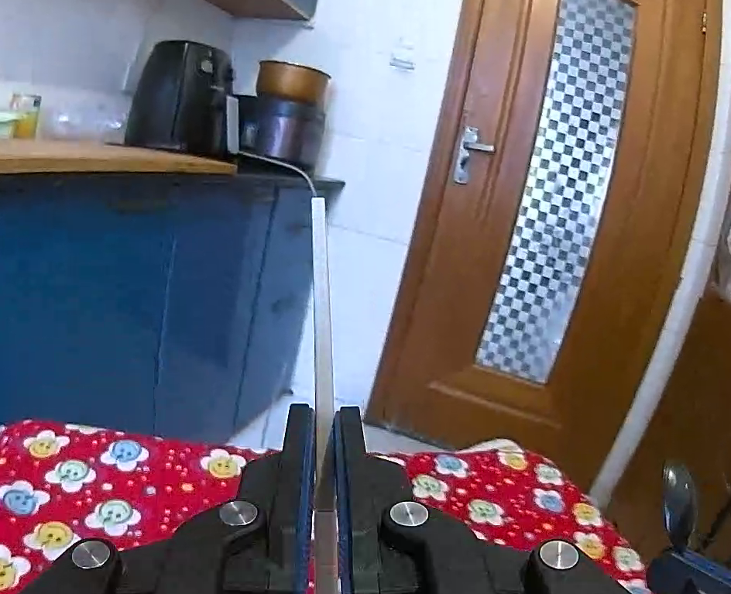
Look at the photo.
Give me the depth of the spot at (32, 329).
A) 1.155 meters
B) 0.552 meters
B
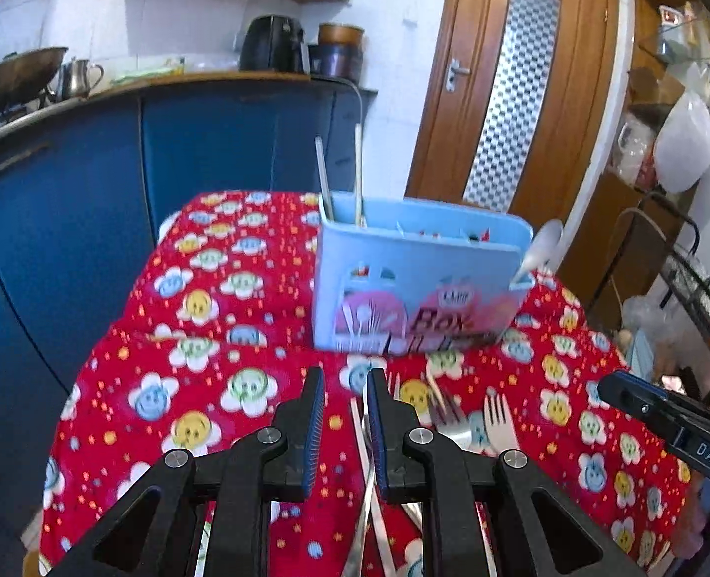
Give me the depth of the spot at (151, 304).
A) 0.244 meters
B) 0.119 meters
A
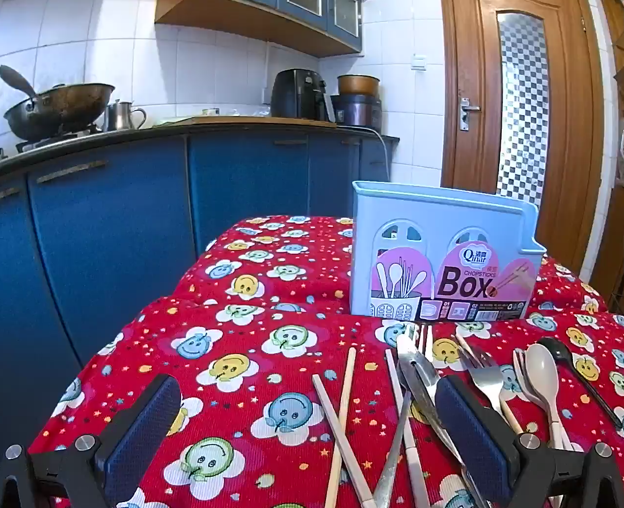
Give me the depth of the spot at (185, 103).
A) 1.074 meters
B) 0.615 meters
A
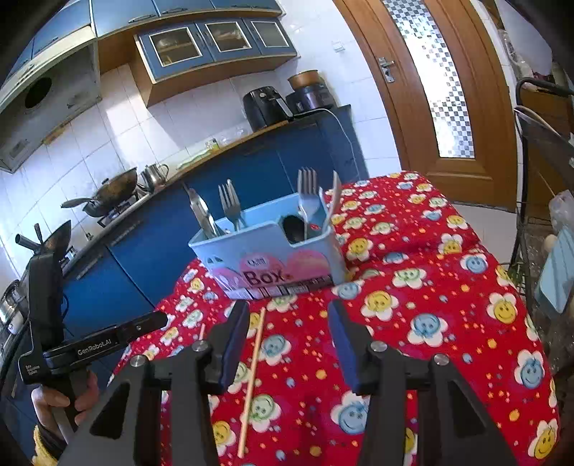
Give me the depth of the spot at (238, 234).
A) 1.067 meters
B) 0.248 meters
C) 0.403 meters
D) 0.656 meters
B
